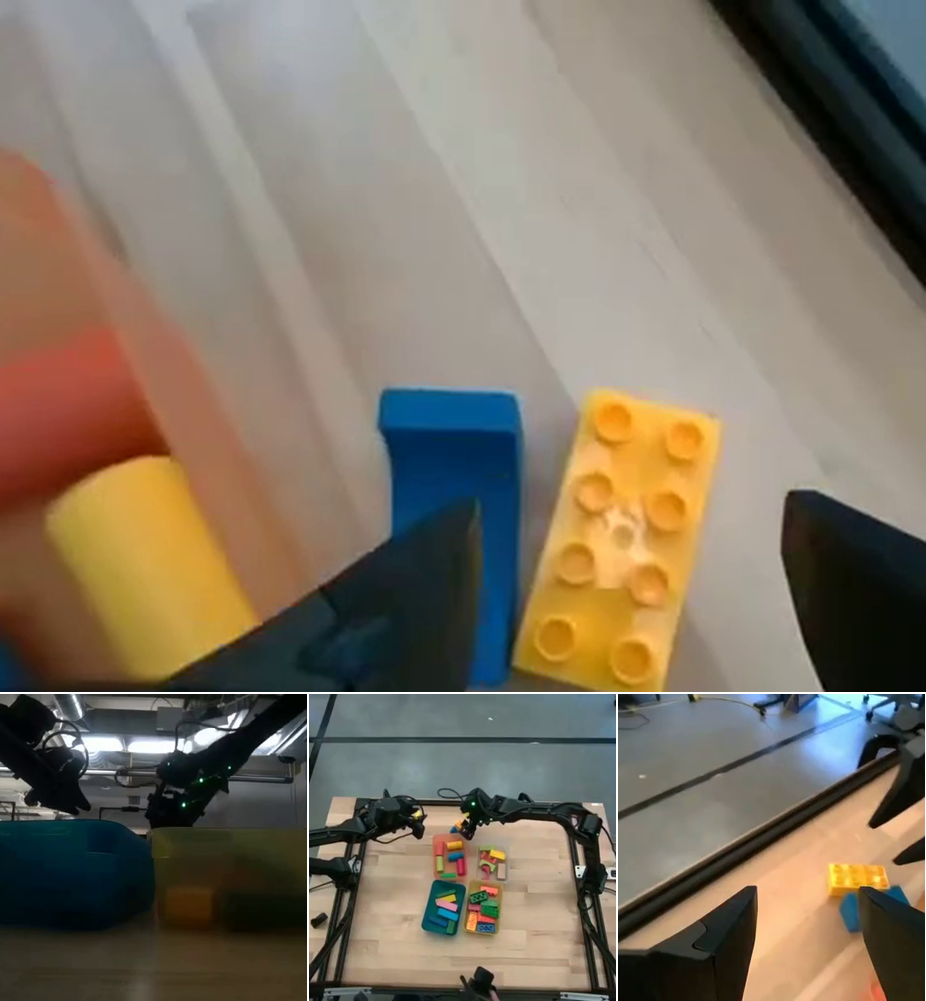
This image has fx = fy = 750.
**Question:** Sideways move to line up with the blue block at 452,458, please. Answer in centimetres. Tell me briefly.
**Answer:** Best guess: 3.4 cm to the left.

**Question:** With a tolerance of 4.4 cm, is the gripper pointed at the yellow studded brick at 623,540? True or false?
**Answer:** true

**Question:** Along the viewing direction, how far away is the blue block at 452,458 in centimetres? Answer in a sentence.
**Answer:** The depth is 16.3 cm.

